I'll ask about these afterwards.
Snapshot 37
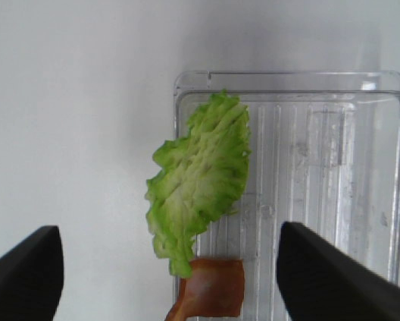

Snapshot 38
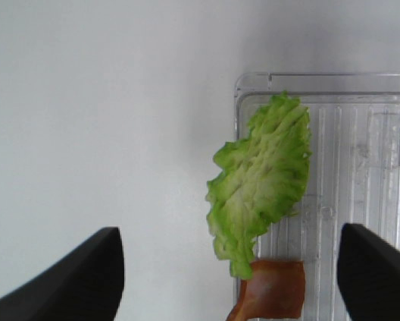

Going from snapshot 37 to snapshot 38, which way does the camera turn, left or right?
Left.
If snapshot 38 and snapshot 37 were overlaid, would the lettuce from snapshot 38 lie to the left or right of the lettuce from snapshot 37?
Right.
